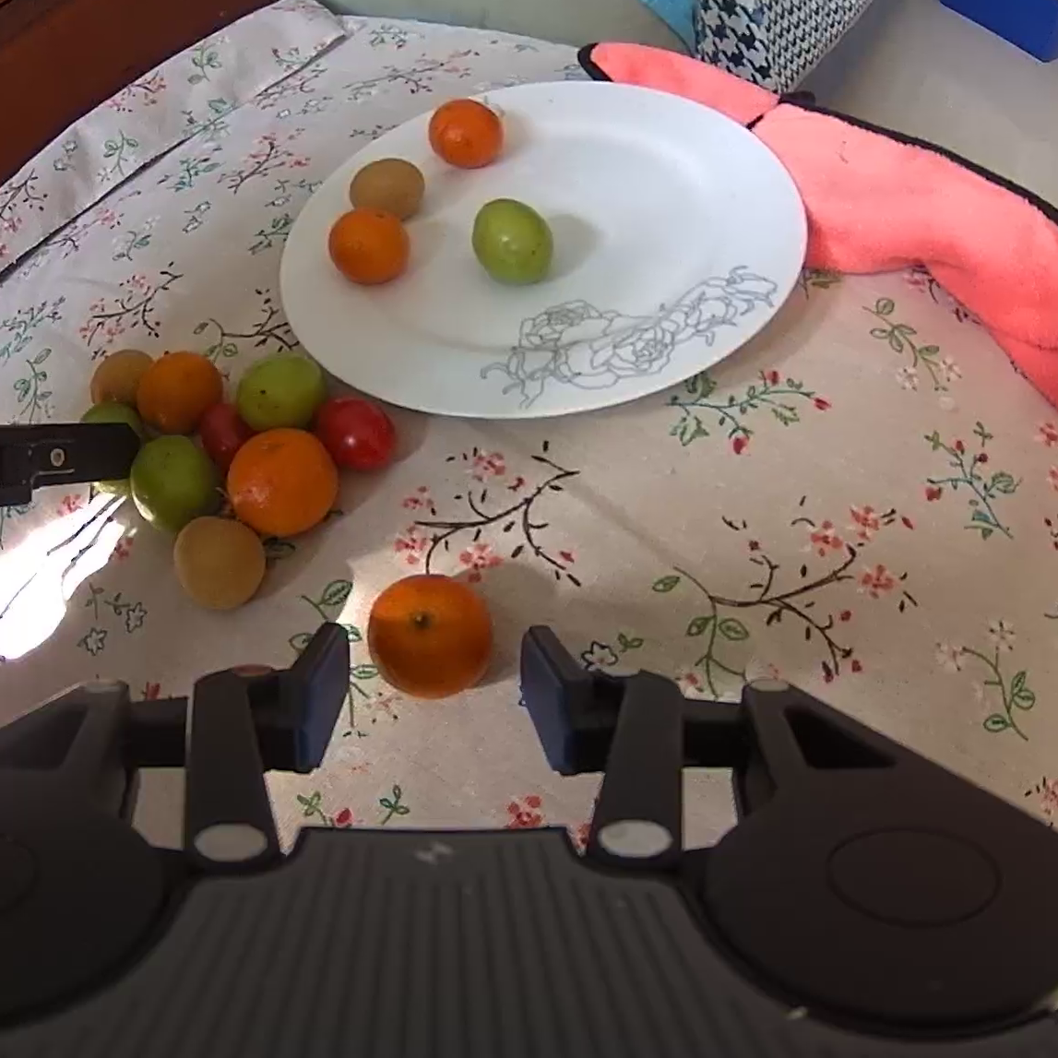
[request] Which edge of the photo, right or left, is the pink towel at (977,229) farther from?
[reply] Left.
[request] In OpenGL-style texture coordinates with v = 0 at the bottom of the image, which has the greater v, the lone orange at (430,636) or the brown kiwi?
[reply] The brown kiwi.
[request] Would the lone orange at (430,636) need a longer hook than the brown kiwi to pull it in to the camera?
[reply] No.
